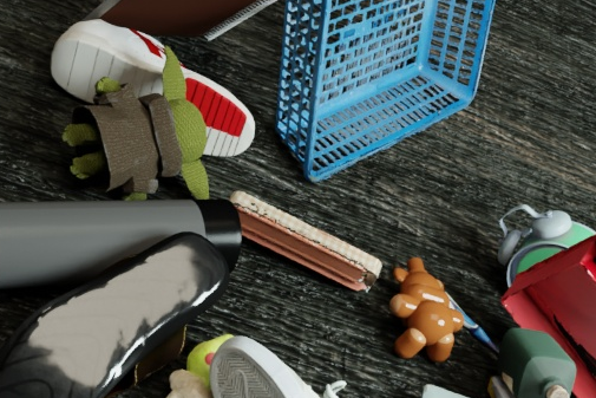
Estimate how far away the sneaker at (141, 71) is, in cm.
125.6
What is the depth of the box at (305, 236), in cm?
119.7
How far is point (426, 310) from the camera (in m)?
1.205
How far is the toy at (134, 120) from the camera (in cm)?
116.4
